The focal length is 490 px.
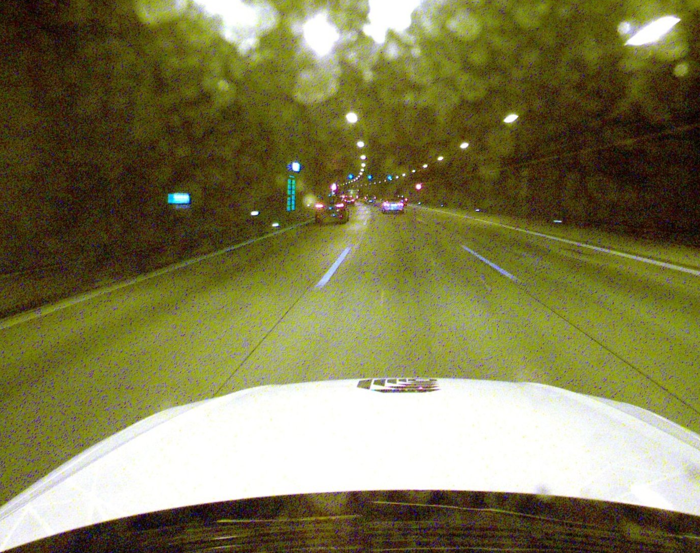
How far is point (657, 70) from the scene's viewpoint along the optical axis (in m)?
11.9

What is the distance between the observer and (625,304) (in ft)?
21.5

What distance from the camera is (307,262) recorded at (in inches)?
468

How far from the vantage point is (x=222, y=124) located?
60.6ft

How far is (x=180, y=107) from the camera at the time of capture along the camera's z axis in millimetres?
14949

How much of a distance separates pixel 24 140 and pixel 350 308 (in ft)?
22.0

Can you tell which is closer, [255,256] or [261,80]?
[255,256]

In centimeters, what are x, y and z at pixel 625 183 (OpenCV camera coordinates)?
(1125, -365, 1877)

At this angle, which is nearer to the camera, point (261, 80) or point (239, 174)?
point (261, 80)

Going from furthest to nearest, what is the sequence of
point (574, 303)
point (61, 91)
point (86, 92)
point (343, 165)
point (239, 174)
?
1. point (343, 165)
2. point (239, 174)
3. point (86, 92)
4. point (61, 91)
5. point (574, 303)

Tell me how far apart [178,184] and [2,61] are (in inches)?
282

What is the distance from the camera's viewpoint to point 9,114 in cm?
835

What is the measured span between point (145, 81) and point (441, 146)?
923 inches

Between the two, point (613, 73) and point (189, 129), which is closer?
point (613, 73)

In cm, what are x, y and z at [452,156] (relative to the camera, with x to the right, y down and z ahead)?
(847, -970, 3884)

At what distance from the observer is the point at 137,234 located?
1300cm

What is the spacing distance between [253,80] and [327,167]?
143 ft

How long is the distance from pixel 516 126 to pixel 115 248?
1832 cm

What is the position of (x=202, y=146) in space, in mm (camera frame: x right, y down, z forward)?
(-5027, -4436, 16846)

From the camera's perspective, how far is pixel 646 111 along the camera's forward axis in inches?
666

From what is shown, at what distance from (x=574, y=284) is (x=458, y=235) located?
34.1ft

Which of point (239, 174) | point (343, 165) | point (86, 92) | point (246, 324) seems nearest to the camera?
point (246, 324)

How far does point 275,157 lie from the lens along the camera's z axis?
1109 inches
